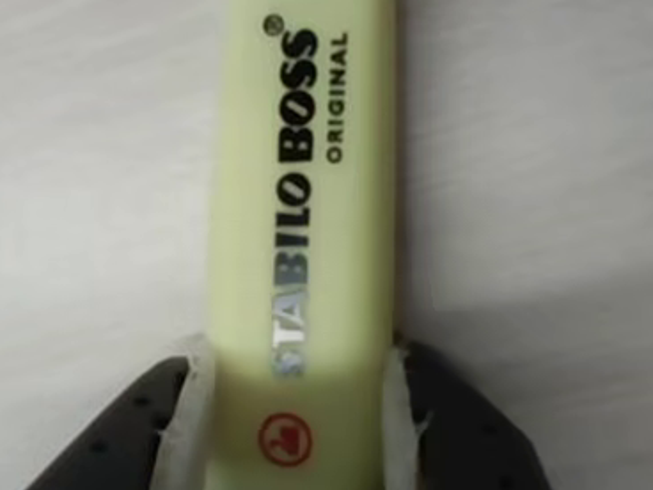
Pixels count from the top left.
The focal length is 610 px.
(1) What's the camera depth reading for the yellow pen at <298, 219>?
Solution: 11.4 centimeters
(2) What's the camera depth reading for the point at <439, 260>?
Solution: 12.7 centimeters
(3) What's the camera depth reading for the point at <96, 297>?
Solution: 12.9 centimeters
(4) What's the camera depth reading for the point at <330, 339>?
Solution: 11.1 centimeters
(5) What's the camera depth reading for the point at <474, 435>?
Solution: 9.2 centimeters
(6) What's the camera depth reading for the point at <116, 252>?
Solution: 12.9 centimeters
